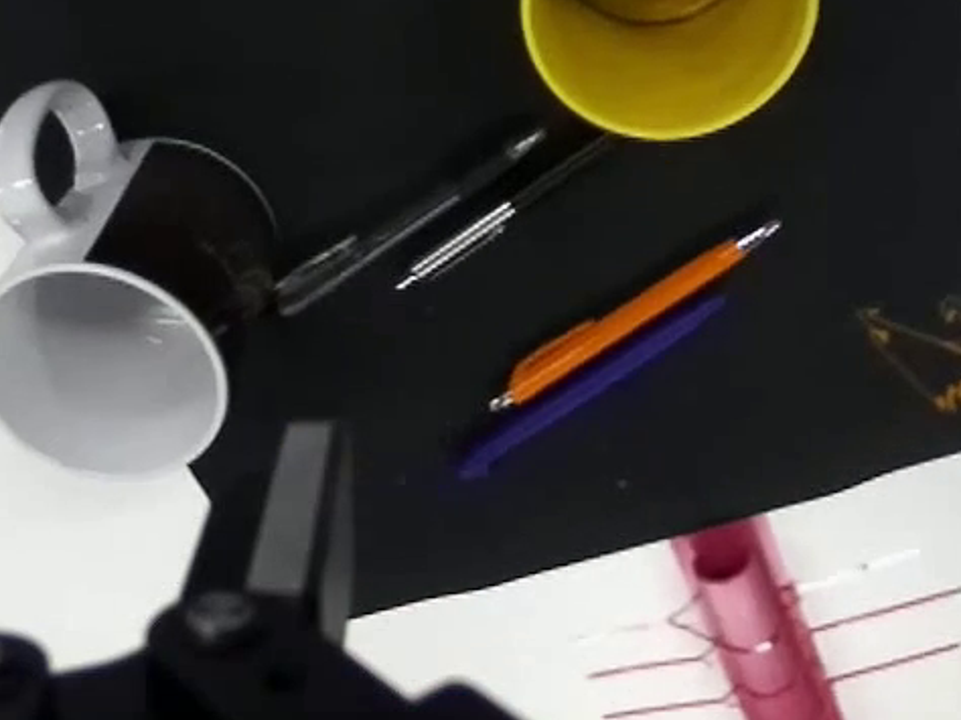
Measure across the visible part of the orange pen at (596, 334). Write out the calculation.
Actual span ≈ 13.6 cm
Endpoints: (488, 404), (769, 222)
Span in pixels = sqrt((769 - 488)^2 + (404 - 222)^2) = 335 px
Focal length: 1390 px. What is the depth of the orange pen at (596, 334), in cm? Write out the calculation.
Distance = focal length * actual span / span in pixels = 1390 * 13.6 / 335 = 56.4 cm
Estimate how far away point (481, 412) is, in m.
0.581
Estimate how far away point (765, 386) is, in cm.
56.2
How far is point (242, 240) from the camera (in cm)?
50.5
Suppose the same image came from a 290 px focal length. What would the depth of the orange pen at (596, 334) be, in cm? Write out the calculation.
Distance = focal length * actual span / span in pixels = 290 * 13.6 / 335 = 11.8 cm
